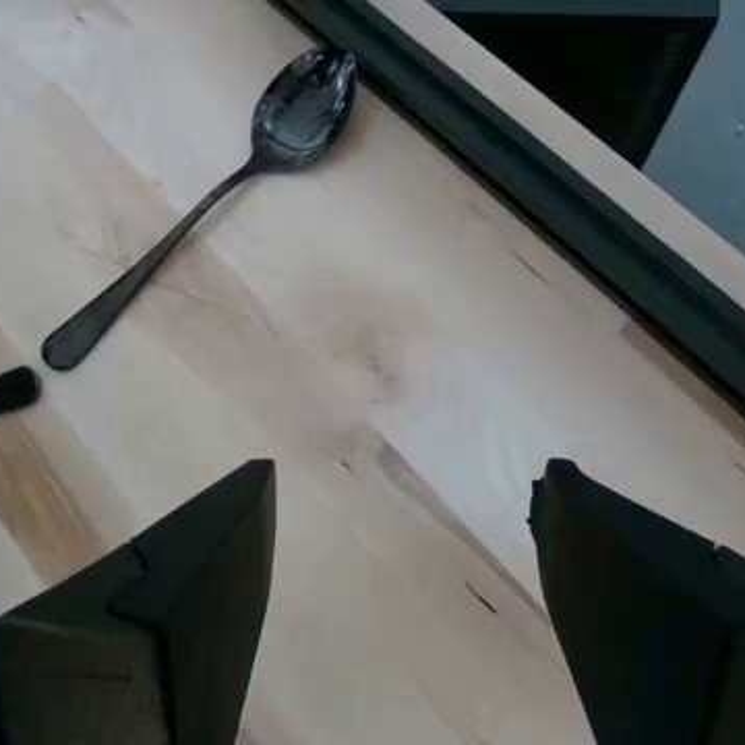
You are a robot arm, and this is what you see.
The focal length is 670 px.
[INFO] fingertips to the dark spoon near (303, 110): left: 0.026 m, up: 0.061 m, forward: 0.183 m
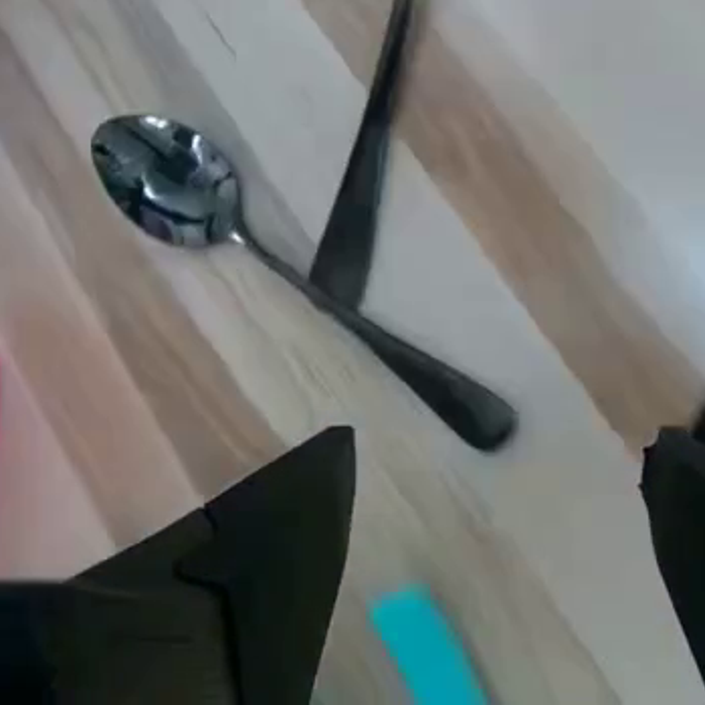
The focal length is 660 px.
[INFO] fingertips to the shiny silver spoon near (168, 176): left: 0.106 m, up: 0.030 m, forward: 0.140 m
